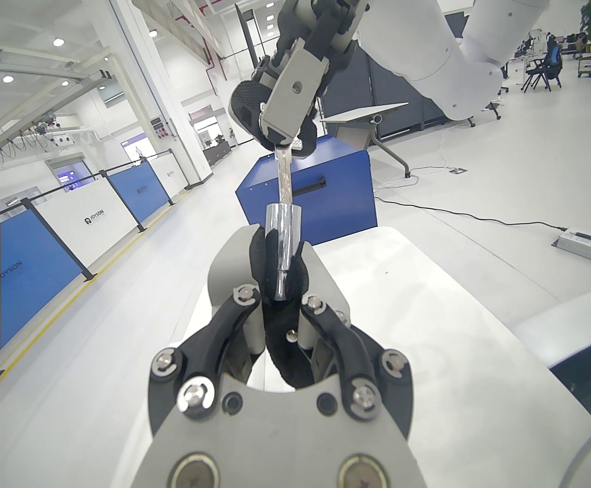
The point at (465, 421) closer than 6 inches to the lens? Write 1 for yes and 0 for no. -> 0
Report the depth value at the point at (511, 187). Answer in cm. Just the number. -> 162.5
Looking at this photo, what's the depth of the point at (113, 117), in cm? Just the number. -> 505.1
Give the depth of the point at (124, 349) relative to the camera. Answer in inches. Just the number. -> 57.4
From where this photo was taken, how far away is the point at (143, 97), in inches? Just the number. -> 177.3
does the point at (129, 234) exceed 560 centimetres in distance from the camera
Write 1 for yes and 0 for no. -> 0
